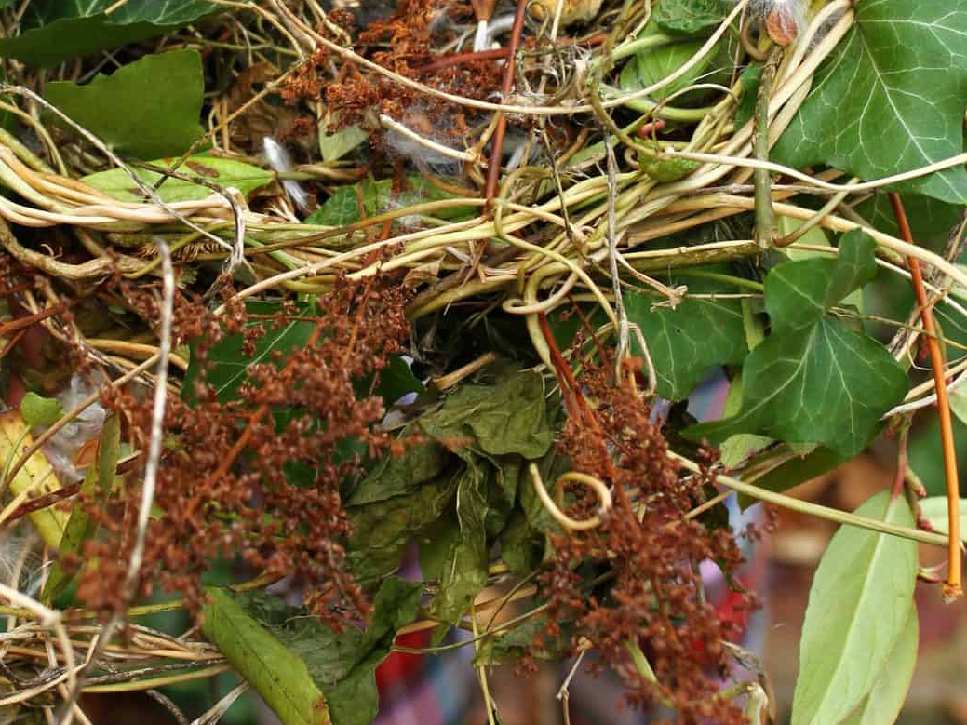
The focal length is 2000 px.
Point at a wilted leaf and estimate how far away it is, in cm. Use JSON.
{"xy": [852, 617], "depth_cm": 44.4}
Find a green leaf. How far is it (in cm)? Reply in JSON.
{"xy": [120, 26], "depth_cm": 47.7}
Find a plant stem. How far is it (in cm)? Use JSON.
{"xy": [941, 407], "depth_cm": 44.6}
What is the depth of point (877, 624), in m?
0.442
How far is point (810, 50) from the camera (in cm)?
46.2
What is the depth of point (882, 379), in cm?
43.3
